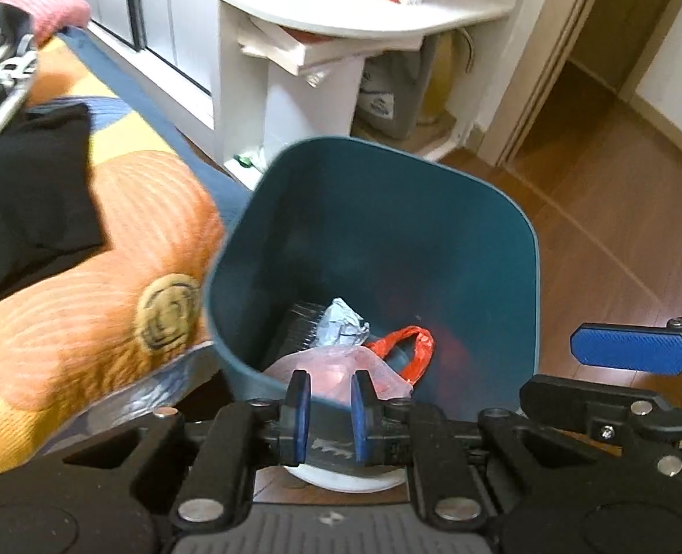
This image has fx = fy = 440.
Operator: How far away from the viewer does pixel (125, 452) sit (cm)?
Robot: 7.8 centimetres.
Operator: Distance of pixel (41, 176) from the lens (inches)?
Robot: 12.6 inches.
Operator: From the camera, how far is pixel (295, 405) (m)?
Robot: 0.116 metres.
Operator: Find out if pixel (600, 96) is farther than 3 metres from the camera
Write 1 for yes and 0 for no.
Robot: 0
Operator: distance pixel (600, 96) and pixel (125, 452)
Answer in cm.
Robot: 204.8 centimetres.
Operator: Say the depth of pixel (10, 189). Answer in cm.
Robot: 30.0 centimetres.
